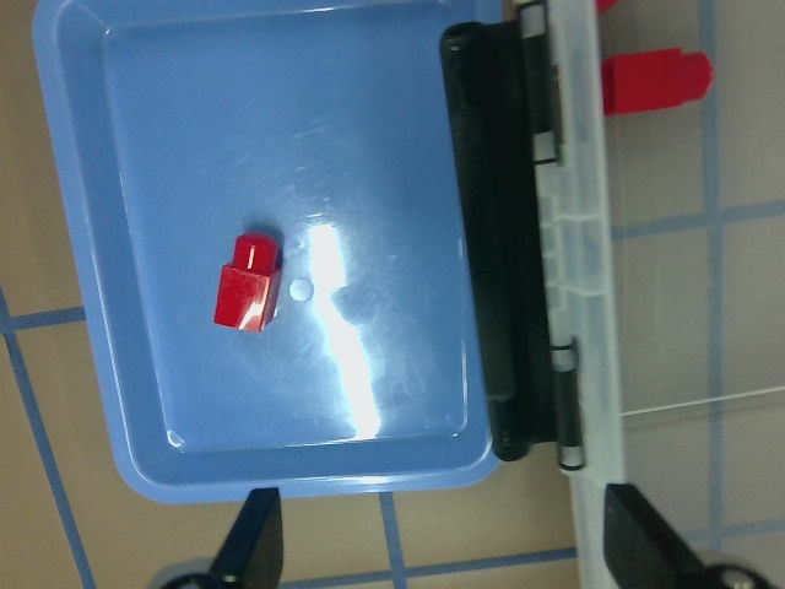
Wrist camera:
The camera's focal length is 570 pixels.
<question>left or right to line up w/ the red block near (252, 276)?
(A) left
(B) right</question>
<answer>A</answer>
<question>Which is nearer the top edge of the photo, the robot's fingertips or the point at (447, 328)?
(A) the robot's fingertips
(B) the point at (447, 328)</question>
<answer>B</answer>
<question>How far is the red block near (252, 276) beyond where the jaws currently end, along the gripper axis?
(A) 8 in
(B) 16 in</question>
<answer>A</answer>
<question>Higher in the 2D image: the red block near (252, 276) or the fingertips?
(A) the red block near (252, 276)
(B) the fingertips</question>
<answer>A</answer>
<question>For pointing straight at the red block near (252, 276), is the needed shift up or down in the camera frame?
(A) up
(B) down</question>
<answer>A</answer>
